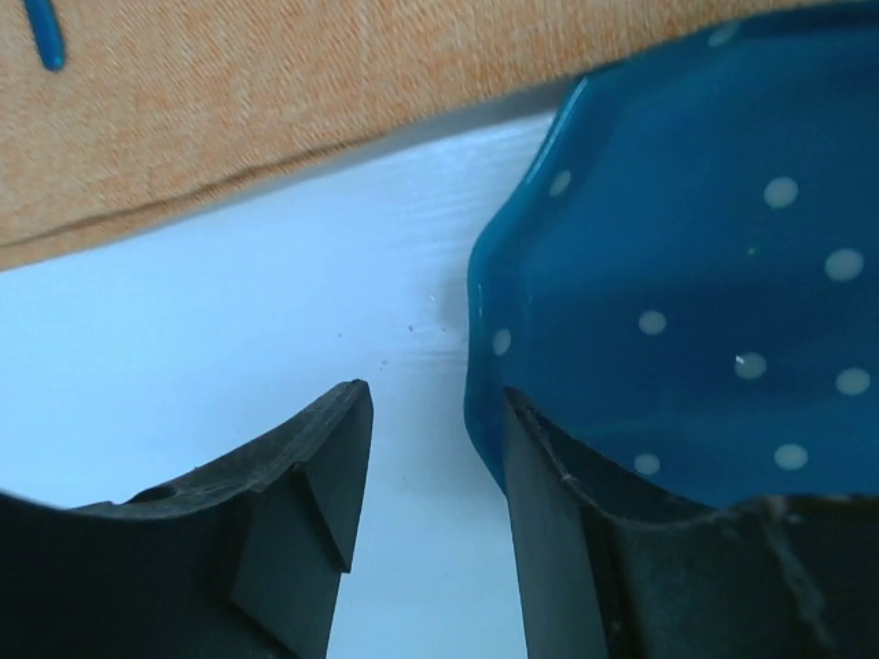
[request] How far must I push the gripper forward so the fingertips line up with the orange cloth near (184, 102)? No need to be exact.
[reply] around 9 cm
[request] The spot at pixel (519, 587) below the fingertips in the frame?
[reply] yes
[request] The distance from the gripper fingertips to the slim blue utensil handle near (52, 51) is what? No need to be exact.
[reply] around 18 cm
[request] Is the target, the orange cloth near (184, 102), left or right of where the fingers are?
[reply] left
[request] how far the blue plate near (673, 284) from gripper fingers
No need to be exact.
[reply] around 7 cm
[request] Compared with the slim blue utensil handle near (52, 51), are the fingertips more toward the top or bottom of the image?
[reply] bottom
